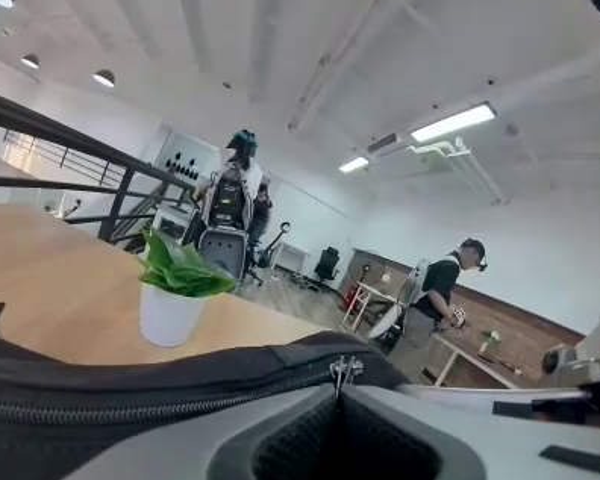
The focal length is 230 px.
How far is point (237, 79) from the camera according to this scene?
4430 millimetres

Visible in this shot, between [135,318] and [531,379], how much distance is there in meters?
2.99

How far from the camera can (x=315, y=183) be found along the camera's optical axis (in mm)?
5616

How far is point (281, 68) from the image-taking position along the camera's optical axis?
3576 millimetres

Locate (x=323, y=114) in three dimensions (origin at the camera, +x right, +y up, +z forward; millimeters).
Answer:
(407, 2489, 4304)

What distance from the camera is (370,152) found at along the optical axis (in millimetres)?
3577

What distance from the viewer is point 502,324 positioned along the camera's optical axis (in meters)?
1.91

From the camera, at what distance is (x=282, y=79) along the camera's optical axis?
385.5 centimetres

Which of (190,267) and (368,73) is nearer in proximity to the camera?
(190,267)

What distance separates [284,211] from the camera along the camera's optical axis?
18.257ft

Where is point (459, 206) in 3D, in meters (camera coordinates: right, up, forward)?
(2.555, 0.620, 3.192)

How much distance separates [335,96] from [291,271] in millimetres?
3746

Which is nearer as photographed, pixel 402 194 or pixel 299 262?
pixel 402 194

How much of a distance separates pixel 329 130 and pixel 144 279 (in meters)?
5.15

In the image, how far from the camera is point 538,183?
78.64 inches

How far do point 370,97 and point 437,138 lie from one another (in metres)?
1.32

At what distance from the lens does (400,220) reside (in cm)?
447.4

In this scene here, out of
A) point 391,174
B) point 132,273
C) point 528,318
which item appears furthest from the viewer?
point 391,174

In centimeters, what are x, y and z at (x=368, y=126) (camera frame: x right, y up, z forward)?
(118.8, 209.4, 388.9)

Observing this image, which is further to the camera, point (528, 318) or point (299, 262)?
point (299, 262)

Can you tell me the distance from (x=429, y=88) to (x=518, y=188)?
1.79m

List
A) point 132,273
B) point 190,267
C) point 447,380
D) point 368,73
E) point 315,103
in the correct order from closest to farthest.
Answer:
point 190,267, point 132,273, point 447,380, point 368,73, point 315,103

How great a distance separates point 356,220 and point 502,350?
439.3 centimetres
